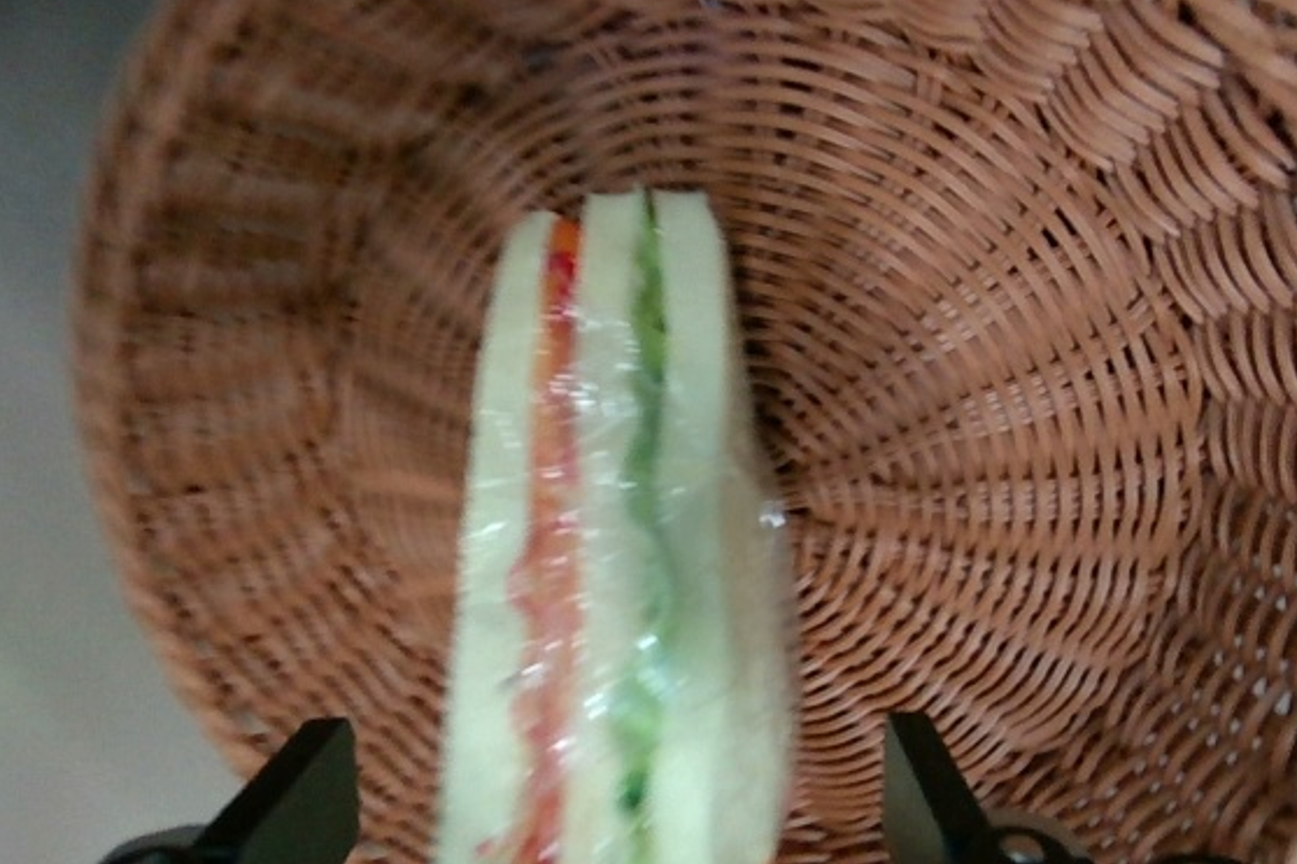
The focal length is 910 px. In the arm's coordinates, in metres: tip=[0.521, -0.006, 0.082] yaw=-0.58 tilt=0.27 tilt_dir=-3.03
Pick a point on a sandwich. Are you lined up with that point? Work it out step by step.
Sandwich: at (611, 697)
Spot straight below the gripper: (675, 718)
Gap right in the picture ≈ -0.008 m
Gap up in the picture ≈ 0.010 m
Picture right, in the arm's axes = (cos(yaw), sin(yaw)) = (cos(-0.58), sin(-0.58)) = (0.836, -0.548)
Picture up, in the arm's axes = (-sin(yaw), cos(yaw)) = (0.548, 0.836)
Move = gap right × picture right + gap up × picture up = -0.008 × (0.836, -0.548) + 0.010 × (0.548, 0.836) = (-0.001, 0.013) m
New position = tip + move = (0.521, -0.006) + (-0.001, 0.013) = (0.520, 0.007) m
Distance to move = √((-0.001)² + 0.013²) = 0.013 m
Lined up (within 0.02 m)? 0.013 < 0.02, so yes
